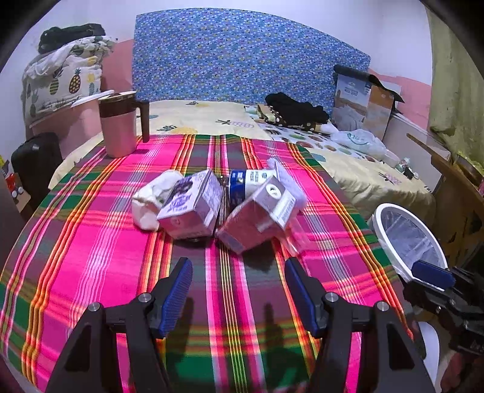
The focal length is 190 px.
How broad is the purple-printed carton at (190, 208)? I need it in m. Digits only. 0.057
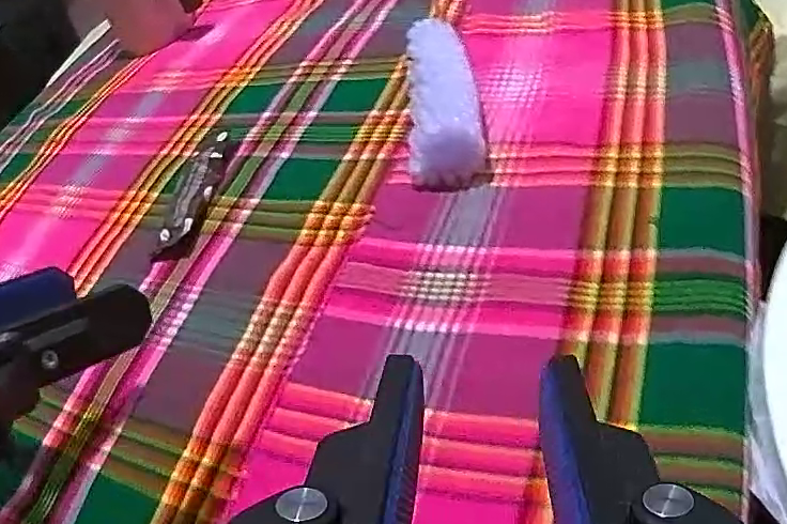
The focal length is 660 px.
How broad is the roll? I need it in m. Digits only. 0.033
